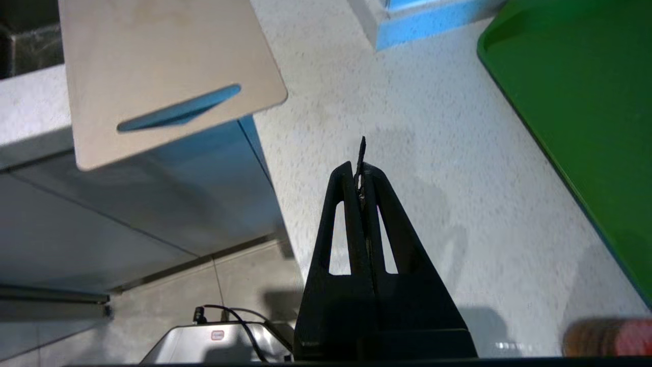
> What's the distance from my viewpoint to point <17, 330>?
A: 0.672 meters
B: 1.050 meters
B
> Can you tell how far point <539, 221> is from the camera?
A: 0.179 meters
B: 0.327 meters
B
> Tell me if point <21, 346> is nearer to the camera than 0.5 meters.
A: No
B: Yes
A
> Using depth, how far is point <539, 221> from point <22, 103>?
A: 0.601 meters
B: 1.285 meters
A
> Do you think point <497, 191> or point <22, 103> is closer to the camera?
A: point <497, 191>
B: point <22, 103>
A
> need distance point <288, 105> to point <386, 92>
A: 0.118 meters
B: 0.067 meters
A
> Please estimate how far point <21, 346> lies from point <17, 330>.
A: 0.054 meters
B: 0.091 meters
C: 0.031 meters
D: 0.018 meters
A
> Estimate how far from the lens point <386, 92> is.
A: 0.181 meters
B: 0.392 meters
B
